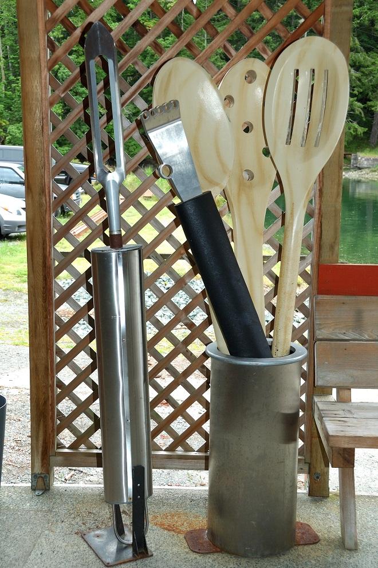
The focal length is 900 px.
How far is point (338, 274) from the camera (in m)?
3.743
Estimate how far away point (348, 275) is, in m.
3.732
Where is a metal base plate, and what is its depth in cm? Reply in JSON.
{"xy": [208, 547], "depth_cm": 346.0}
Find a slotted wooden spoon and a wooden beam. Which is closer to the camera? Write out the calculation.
Slotted wooden spoon: at (301, 147), depth ≈ 340.6 cm
Wooden beam: at (158, 460), depth ≈ 394.7 cm
Compare the depths: 340.6 < 394.7
Closer: slotted wooden spoon
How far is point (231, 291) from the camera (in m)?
3.247
